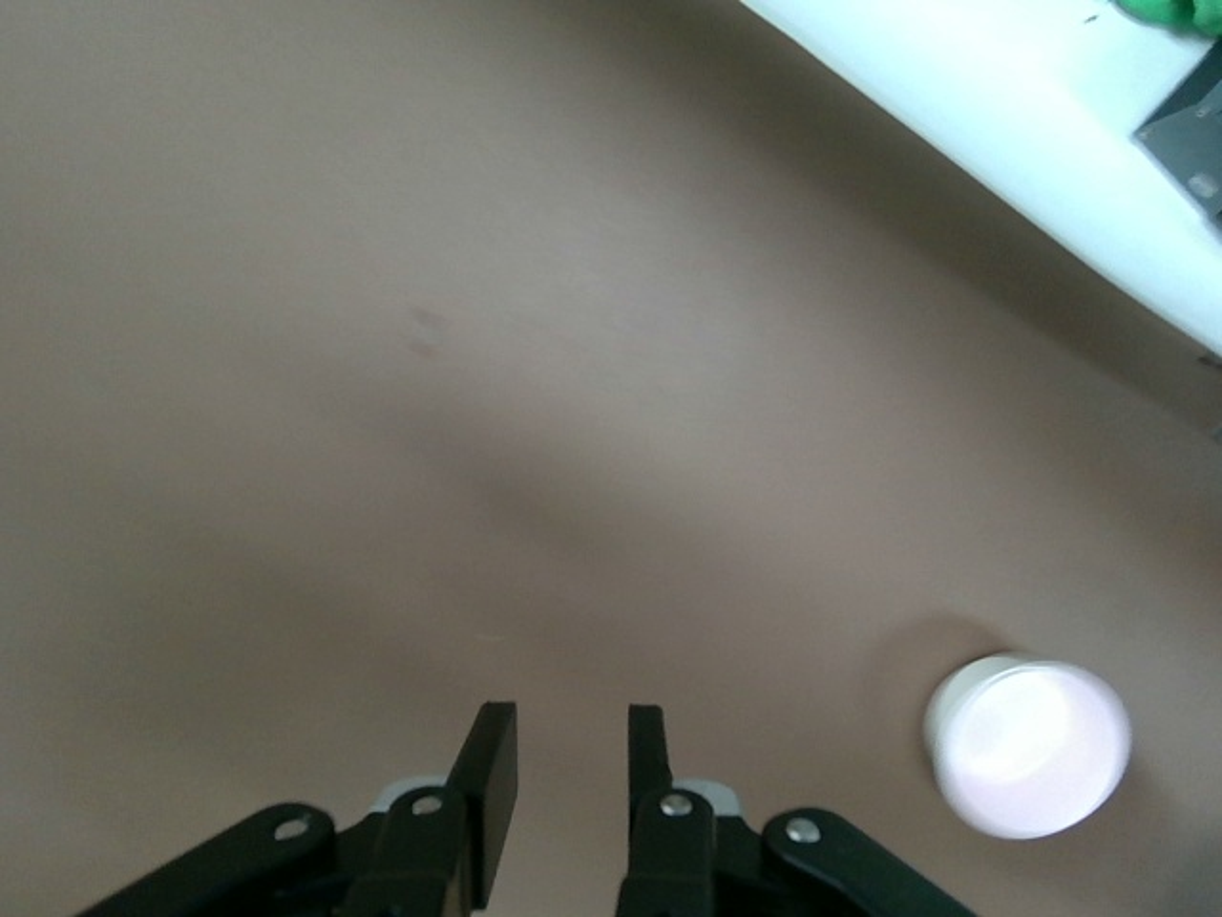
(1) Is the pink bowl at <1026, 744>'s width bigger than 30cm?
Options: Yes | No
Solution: No
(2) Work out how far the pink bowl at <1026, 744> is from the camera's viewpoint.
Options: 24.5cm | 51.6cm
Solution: 51.6cm
